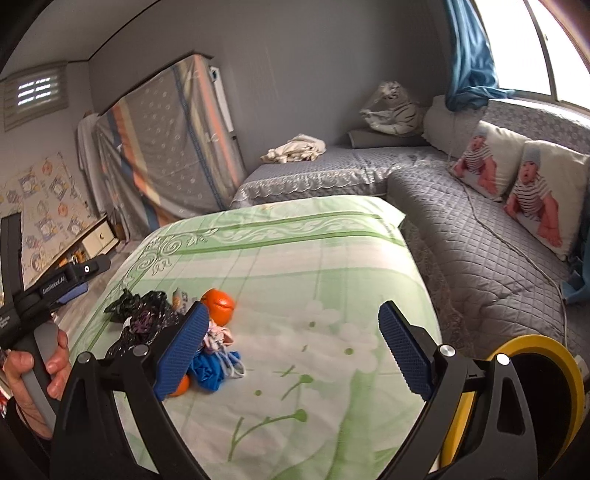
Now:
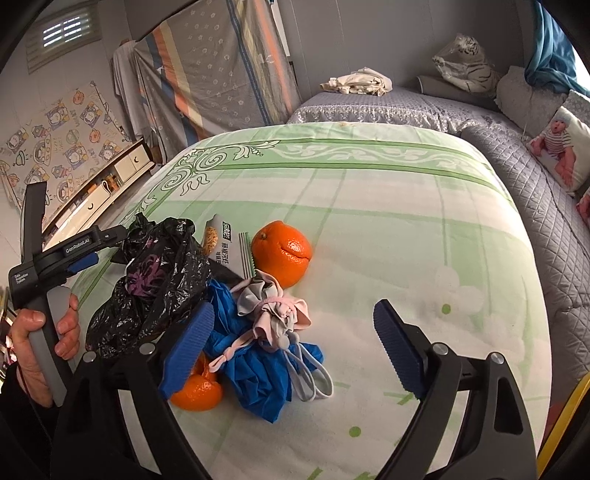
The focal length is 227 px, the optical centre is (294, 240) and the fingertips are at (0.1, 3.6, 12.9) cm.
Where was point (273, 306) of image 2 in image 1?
[209, 330]
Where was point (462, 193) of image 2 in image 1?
[340, 247]
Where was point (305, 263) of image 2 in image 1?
[230, 310]
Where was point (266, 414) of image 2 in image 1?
[210, 385]
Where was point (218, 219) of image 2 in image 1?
[179, 290]
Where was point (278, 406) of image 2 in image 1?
[215, 380]
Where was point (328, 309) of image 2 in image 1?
[244, 333]
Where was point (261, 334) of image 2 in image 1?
[204, 344]
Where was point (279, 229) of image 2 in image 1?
[213, 293]
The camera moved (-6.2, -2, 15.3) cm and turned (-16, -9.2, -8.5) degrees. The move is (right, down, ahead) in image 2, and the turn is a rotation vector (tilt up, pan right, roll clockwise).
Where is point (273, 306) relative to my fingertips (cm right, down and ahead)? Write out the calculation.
Same point in image 1: (209, 330)
Lens distortion: too large to triangulate
Depth by eye ≈ 14.4 cm
Right of the camera ≈ -1.4 cm
Down from the camera ≈ 4.4 cm
Offset = (right, down, depth) − fingertips = (-1.4, 4.4, 14.4) − (0.1, 3.6, 12.9) = (-1.5, 0.8, 1.5) cm
If I closed now, would that point be between the fingertips? maybe
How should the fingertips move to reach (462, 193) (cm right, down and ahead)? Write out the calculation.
Same point in image 1: (340, 247)
Lens distortion: too large to triangulate
Depth by eye ≈ 22.7 cm
Right of the camera ≈ 21.4 cm
Down from the camera ≈ -6.0 cm
Offset = (right, down, depth) − fingertips = (21.4, -6.0, 22.7) − (0.1, 3.6, 12.9) = (21.3, -9.6, 9.8) cm
If I closed now, would that point be between the fingertips? no
